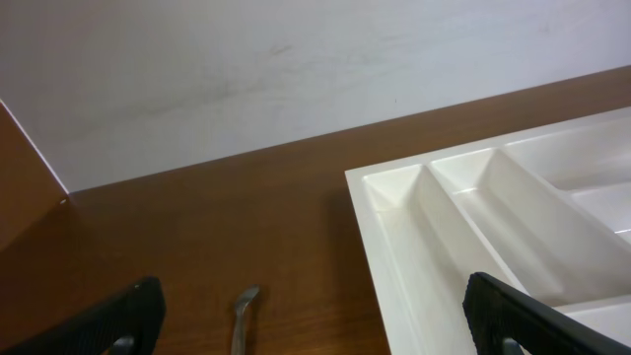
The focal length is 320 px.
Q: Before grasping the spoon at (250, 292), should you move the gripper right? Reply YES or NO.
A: NO.
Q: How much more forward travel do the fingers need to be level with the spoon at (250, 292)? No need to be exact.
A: 0.17m.
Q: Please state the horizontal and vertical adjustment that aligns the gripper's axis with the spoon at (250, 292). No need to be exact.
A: 0.07m to the left, 0.17m down.
